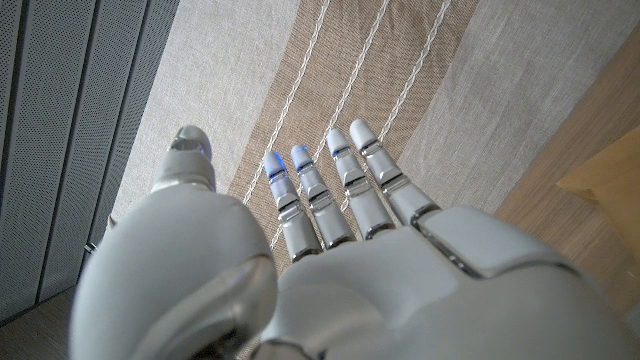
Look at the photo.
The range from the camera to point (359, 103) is 47.1 cm.
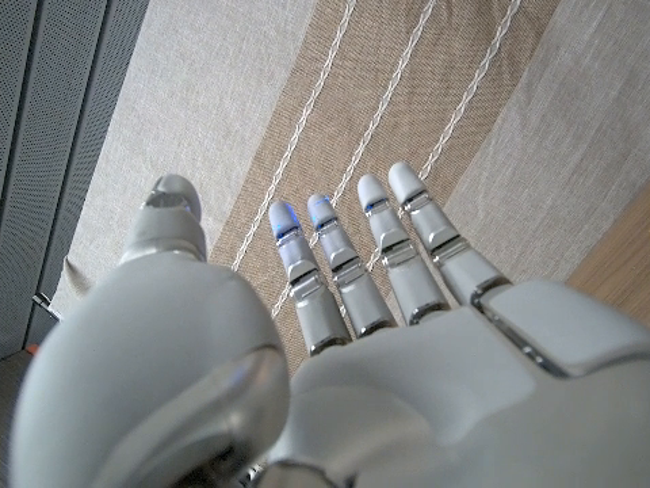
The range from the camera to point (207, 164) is 56.8 cm.
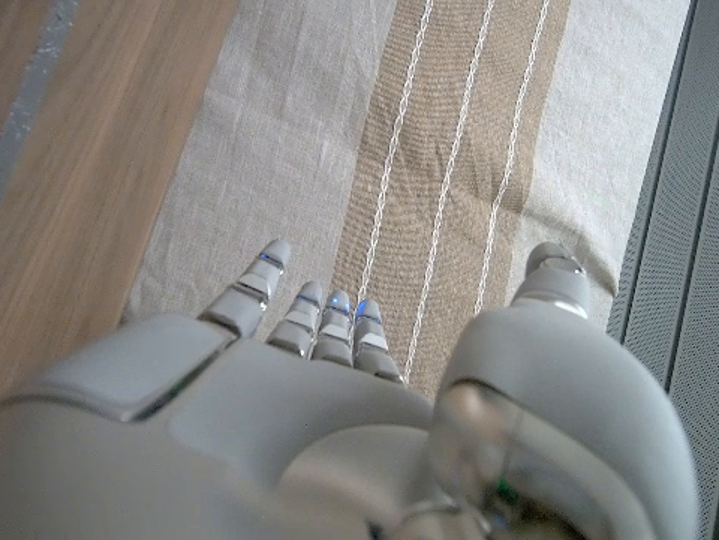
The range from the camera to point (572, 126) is 63.5 cm.
